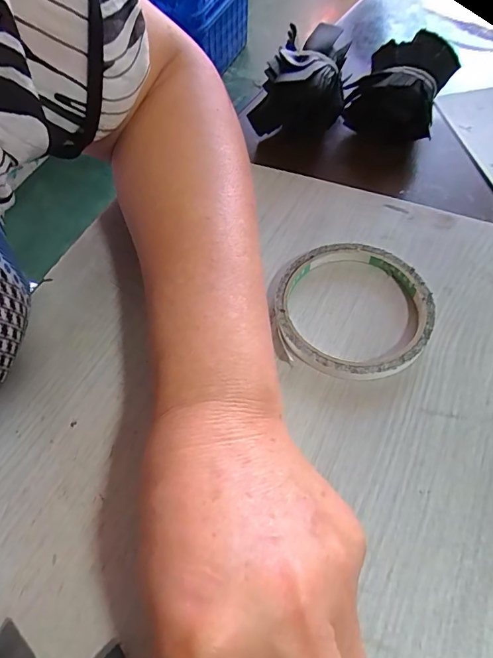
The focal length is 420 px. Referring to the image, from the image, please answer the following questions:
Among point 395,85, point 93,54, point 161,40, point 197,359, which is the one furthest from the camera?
point 395,85

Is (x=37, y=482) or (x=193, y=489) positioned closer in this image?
(x=193, y=489)

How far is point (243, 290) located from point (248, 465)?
80mm

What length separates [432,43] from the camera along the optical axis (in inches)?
12.76

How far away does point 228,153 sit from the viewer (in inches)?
9.16

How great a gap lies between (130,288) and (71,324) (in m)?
0.041

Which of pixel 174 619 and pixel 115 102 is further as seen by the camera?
pixel 115 102

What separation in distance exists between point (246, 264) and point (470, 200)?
18.4cm

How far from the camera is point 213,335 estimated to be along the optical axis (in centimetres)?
18.3

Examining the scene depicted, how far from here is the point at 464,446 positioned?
0.206 metres

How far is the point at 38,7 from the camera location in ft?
0.607

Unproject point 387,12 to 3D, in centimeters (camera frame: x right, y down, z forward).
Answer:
(13.3, -29.7, 39.7)

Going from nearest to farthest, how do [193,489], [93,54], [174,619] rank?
[174,619] < [193,489] < [93,54]

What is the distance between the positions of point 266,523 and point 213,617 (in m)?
0.032

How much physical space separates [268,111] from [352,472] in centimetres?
26.0

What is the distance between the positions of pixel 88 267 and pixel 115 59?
121 millimetres

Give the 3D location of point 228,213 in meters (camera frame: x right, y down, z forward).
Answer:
(-0.009, -0.059, 0.218)

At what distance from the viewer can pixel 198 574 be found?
12.5cm

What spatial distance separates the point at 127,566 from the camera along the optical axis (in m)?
0.188

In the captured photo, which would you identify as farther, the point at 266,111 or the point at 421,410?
the point at 266,111

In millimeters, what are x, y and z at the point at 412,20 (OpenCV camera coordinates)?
(170, -316, 434)

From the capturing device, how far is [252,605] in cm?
11.9

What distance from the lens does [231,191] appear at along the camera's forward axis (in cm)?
22.4
